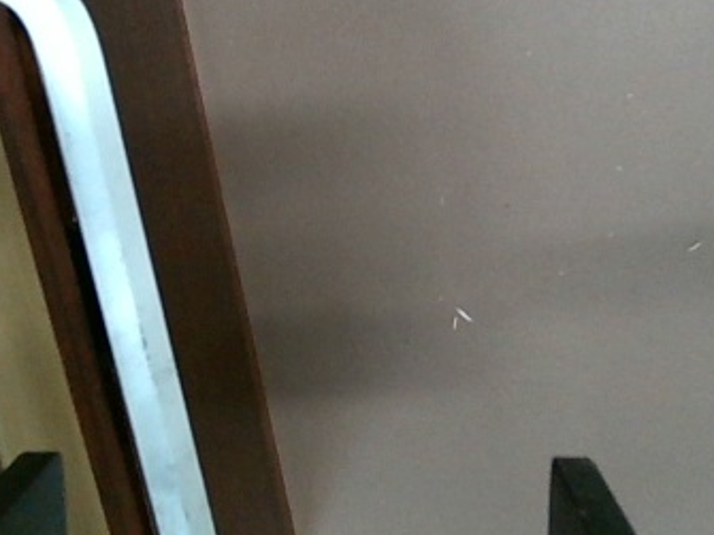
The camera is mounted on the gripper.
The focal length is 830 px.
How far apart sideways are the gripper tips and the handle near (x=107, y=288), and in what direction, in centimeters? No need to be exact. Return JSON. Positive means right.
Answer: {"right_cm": -4}
